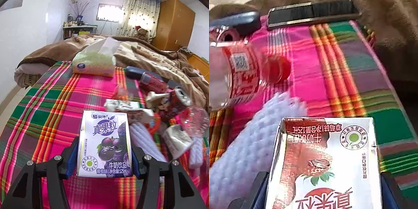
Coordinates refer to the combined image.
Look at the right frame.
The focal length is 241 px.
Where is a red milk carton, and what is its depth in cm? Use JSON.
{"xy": [324, 184], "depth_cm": 9.8}
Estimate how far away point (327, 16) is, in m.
0.360
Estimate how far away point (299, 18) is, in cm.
36.4
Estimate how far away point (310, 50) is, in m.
0.298
